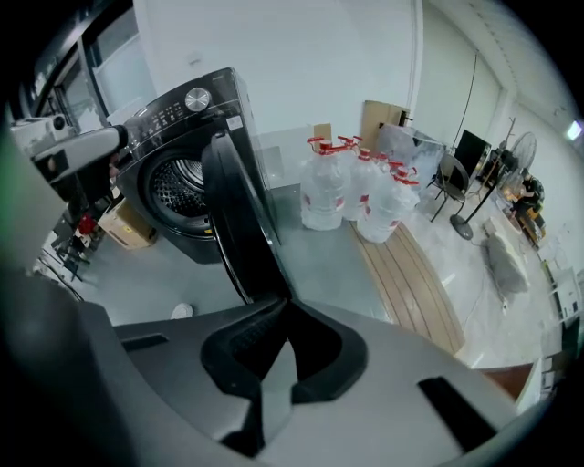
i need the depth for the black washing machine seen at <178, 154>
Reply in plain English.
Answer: I'd estimate 31.5 centimetres.
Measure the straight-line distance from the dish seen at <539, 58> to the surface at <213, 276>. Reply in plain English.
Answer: I'd need a view that shows the dish, and this one doesn't.
